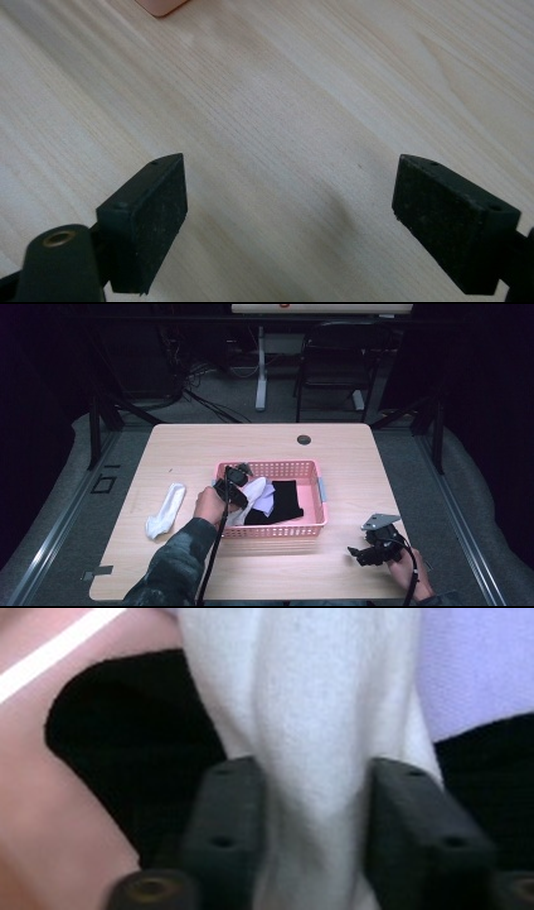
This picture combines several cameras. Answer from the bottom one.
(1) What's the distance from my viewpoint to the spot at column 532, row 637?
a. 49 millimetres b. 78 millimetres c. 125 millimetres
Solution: c
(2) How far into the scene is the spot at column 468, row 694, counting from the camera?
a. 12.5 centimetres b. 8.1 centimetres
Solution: a
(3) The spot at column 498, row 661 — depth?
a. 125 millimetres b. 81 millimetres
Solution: a
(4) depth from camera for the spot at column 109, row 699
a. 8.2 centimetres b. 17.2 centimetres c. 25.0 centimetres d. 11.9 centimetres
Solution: d
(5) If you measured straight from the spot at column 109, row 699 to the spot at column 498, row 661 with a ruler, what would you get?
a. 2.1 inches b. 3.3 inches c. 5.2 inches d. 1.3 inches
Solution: b
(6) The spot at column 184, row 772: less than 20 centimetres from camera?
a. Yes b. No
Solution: a
